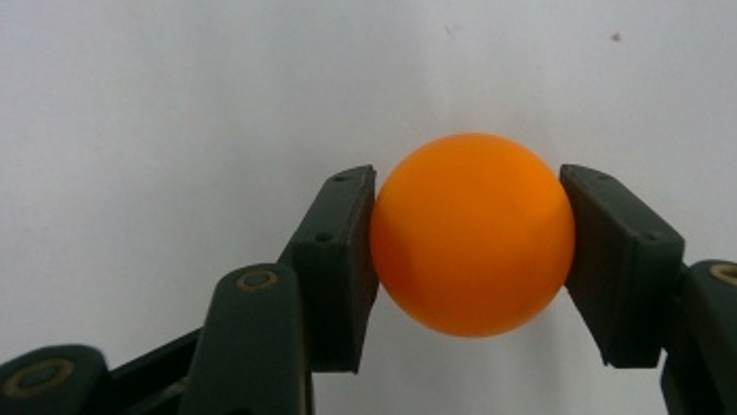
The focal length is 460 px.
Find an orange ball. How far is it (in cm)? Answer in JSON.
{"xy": [470, 220], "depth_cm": 8.1}
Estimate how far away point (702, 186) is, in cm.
13.0
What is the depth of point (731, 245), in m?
0.13
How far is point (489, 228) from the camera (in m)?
0.08
